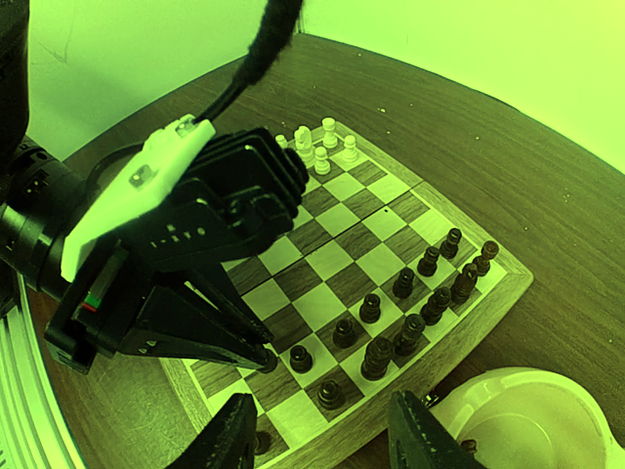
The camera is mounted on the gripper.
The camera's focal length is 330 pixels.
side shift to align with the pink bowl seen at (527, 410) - 16 cm right
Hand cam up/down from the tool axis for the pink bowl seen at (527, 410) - down
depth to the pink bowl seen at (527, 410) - 19 cm
